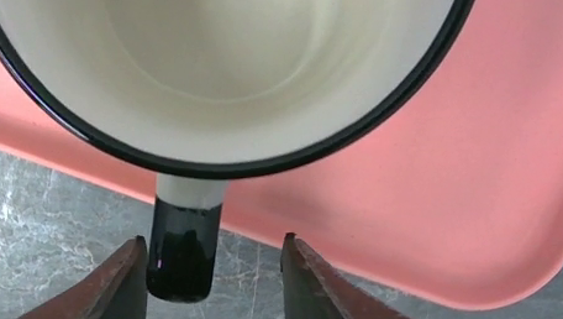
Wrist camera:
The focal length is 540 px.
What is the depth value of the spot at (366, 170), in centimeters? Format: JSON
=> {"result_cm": 19.7}
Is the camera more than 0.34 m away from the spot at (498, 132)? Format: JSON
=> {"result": false}
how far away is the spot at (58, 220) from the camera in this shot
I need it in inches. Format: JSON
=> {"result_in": 7.5}
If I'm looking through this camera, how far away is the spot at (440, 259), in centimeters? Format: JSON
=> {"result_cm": 20.7}
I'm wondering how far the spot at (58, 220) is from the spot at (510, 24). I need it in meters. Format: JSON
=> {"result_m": 0.174}
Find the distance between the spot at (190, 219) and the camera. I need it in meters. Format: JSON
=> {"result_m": 0.120}
